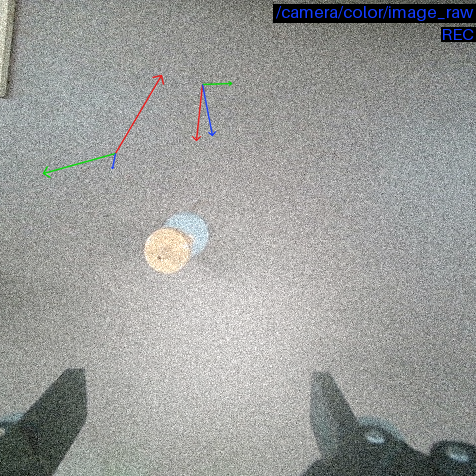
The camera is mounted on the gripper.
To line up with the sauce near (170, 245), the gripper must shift left.
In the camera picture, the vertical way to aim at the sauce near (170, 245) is up.
